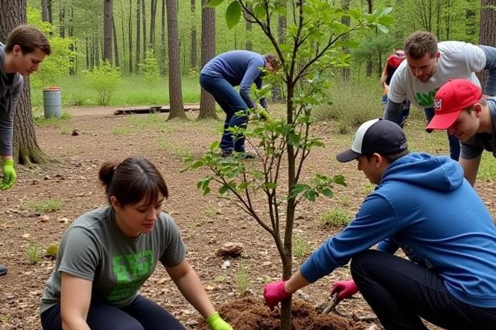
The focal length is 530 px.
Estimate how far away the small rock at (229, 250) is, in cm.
391.2
